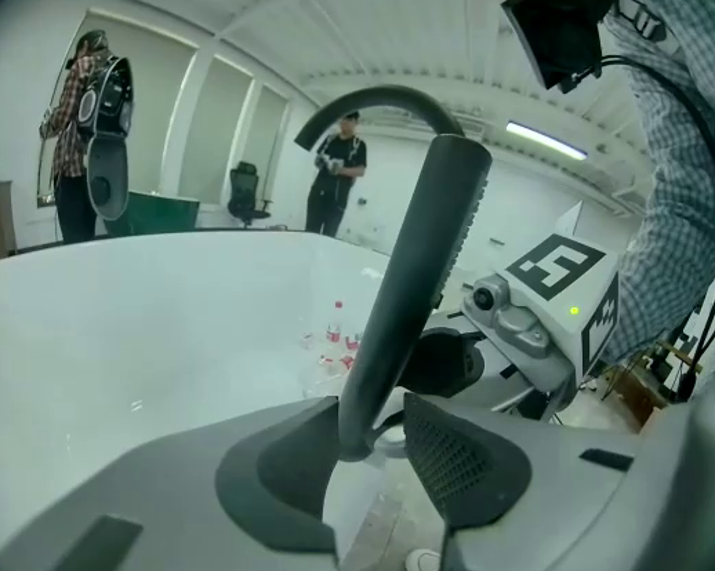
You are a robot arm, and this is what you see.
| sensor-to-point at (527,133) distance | 2.184 m |
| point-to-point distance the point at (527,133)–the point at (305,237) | 3.647 m |
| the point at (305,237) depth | 1.038 m |
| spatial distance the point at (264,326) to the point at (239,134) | 3.168 m |
